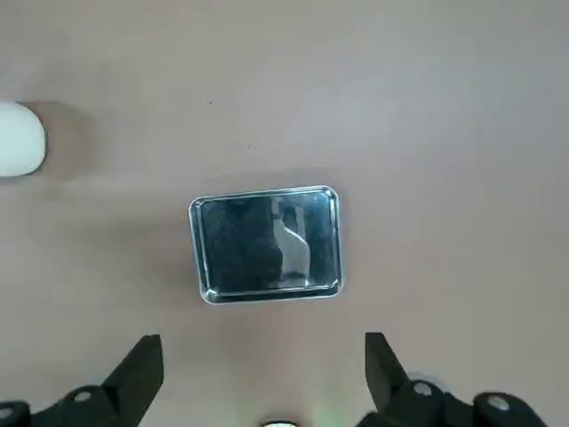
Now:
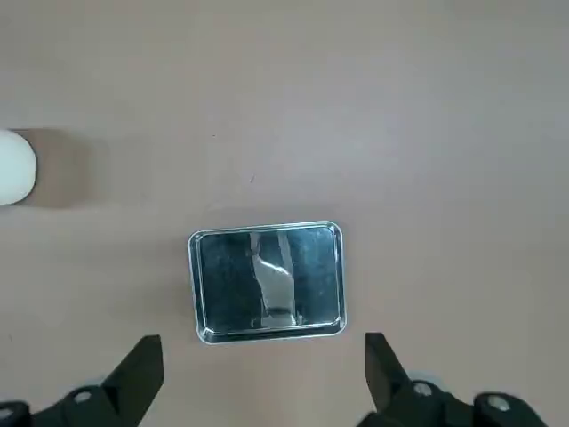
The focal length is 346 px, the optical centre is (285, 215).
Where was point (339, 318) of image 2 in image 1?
[336, 281]
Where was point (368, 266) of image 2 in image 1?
[365, 230]
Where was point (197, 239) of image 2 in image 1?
[198, 205]
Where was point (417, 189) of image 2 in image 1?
[415, 152]
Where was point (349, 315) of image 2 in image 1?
[346, 279]
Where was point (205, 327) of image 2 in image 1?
[209, 288]
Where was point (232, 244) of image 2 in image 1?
[231, 209]
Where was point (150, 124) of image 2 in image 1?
[148, 94]
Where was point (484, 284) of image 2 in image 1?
[483, 247]
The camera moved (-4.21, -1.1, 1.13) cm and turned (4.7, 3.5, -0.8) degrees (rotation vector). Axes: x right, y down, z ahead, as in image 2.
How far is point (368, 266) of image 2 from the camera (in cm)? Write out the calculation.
In image 1: (365, 230)
Lens distortion: small
Corrected for the turn = (365, 230) rotated by (-4.7, -3.5, 0.8) degrees = (343, 259)
Disparity in x = 343 - 368 = -25 px
Pixels from centre = 343 - 285 = 58 px
Depth = (focal length * move right - pixels from centre * move ahead) / disparity = (346 * (-4.21) - 58 * 1.13) / (-25) = (-1456.66 - 65.54) / (-25) = -1522.2 / (-25) = 60.9 cm
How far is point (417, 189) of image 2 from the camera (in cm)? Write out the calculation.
In image 1: (415, 152)
Lens distortion: small
Corrected for the turn = (415, 152) rotated by (-4.7, -3.5, 0.8) degrees = (391, 184)
Disparity in x = 391 - 417 = -26 px
Pixels from centre = 391 - 285 = 106 px
Depth = (focal length * move right - pixels from centre * move ahead) / disparity = (346 * (-4.21) - 106 * 1.13) / (-26) = (-1456.66 - 119.78) / (-26) = -1576.44 / (-26) = 60.6 cm
